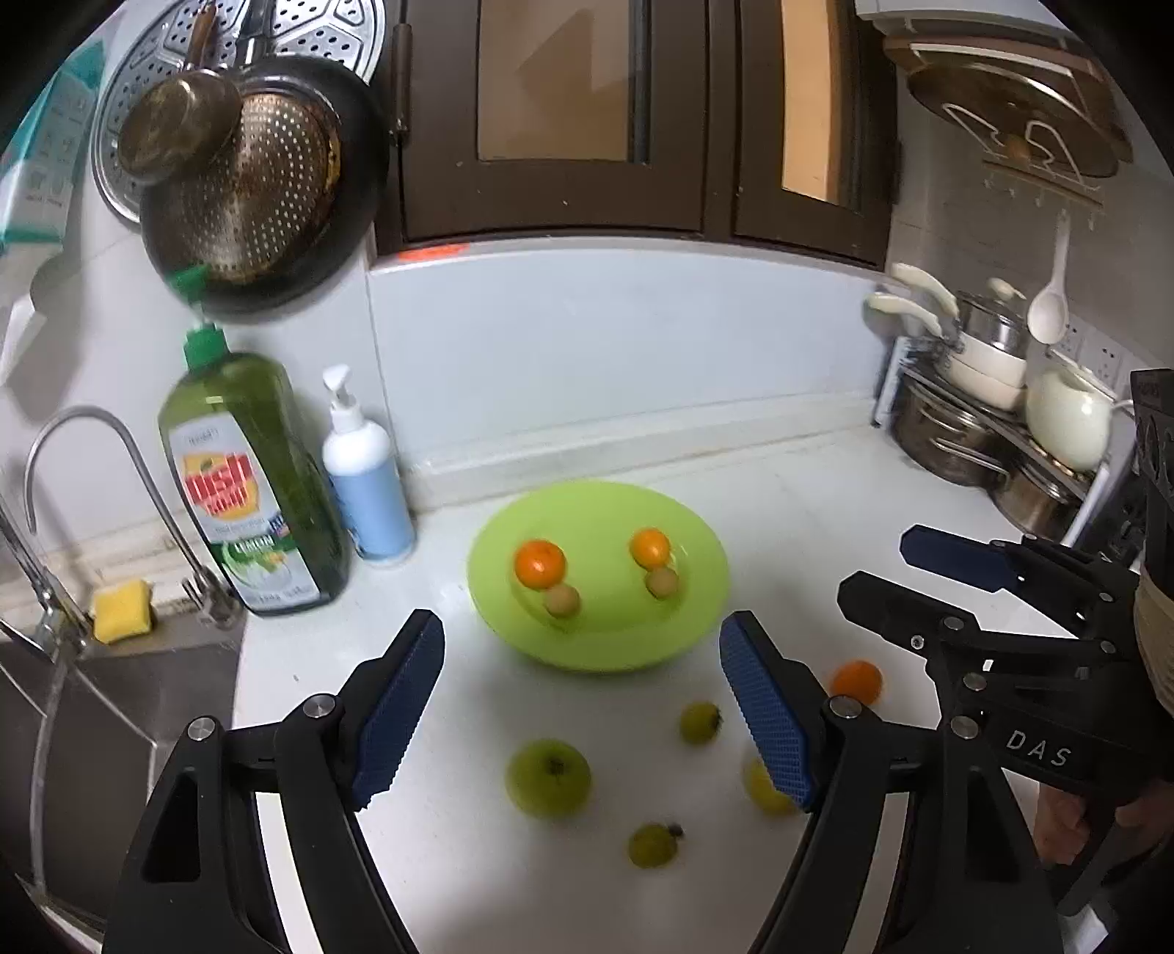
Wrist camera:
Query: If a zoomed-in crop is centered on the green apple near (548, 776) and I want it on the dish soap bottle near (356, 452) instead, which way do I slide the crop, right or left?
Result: left
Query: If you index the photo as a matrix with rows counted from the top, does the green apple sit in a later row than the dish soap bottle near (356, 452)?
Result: yes
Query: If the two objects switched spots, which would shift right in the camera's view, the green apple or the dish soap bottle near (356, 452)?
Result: the dish soap bottle
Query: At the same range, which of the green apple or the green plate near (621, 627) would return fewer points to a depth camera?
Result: the green apple
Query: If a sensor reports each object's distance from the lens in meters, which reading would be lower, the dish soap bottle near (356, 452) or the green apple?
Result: the green apple
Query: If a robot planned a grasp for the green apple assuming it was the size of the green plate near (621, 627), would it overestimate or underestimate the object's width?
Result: overestimate
